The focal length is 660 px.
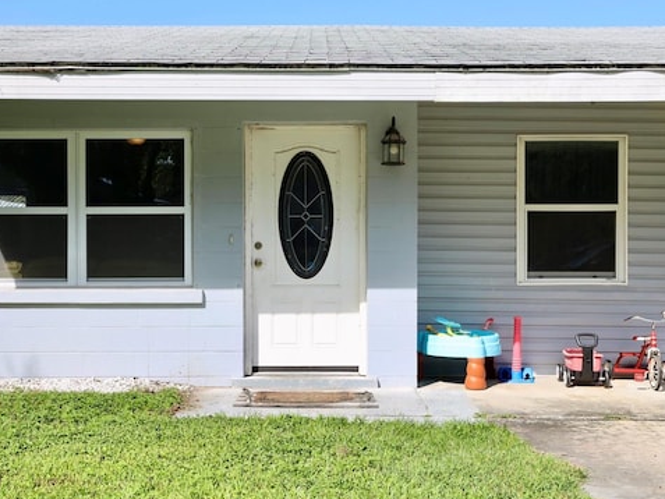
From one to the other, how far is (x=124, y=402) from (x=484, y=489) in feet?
10.2

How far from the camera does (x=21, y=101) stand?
242 inches

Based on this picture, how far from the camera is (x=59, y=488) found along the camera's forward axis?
3583 mm

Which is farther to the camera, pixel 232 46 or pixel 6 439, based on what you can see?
pixel 232 46

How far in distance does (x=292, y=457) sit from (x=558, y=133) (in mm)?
4679

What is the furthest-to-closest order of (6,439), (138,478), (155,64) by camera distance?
(155,64), (6,439), (138,478)

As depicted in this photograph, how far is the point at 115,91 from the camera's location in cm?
541

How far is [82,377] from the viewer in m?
6.26

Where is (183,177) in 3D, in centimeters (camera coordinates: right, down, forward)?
(-143, -69, 633)

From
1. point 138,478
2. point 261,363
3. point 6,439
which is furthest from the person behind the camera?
point 261,363

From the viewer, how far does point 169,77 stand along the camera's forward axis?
213 inches

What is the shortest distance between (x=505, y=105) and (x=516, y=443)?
12.5 ft

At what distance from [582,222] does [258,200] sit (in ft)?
11.3

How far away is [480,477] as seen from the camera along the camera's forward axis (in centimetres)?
387

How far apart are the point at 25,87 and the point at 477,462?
4535mm

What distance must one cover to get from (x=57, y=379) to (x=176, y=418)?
6.08 ft

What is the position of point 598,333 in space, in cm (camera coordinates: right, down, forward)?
(284, 90, 705)

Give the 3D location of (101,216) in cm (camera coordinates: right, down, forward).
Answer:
(-224, -32, 635)

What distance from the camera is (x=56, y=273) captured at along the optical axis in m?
6.38

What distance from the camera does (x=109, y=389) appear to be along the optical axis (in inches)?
235

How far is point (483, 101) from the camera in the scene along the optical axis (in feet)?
18.1

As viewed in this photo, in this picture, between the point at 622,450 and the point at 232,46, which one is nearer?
the point at 622,450

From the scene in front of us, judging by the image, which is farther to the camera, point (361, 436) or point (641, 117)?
point (641, 117)
